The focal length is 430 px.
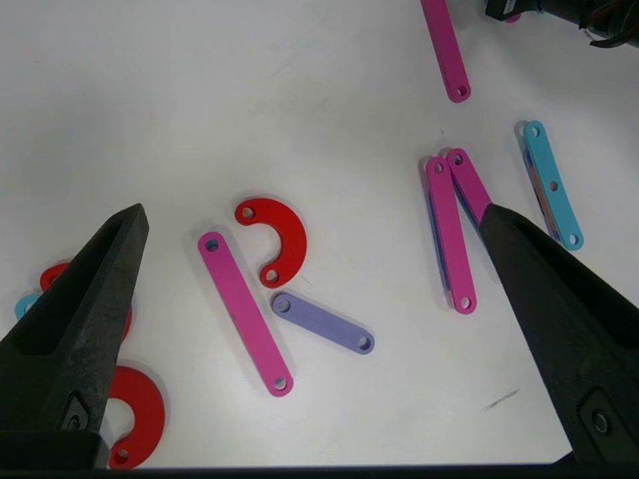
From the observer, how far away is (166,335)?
30.0cm

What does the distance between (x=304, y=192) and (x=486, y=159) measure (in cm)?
16.6

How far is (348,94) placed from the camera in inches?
13.73

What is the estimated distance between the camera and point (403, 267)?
0.36 meters

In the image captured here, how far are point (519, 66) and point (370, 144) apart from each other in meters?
0.17

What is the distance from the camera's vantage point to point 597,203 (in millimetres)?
416

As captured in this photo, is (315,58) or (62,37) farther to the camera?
(315,58)

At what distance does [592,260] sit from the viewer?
1.352 feet

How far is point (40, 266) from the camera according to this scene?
278mm

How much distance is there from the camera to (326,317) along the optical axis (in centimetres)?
33.1

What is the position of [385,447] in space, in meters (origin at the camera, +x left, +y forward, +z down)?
(-0.052, 0.345, 0.165)

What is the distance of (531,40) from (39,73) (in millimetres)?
412

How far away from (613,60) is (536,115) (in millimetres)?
107

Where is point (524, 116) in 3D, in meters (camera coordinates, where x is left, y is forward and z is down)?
(-0.182, 0.397, -0.110)

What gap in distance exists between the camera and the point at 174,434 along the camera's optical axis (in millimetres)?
299

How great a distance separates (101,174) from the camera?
292 mm

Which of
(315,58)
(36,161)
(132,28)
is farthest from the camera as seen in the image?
(315,58)

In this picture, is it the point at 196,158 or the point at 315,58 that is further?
the point at 315,58

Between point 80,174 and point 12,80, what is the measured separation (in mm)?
79

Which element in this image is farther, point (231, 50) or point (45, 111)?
point (231, 50)

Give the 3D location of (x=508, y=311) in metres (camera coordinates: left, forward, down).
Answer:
(-0.161, 0.383, 0.062)

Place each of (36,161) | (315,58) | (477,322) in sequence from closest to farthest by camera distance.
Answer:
(36,161) < (315,58) < (477,322)

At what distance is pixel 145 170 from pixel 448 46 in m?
0.27
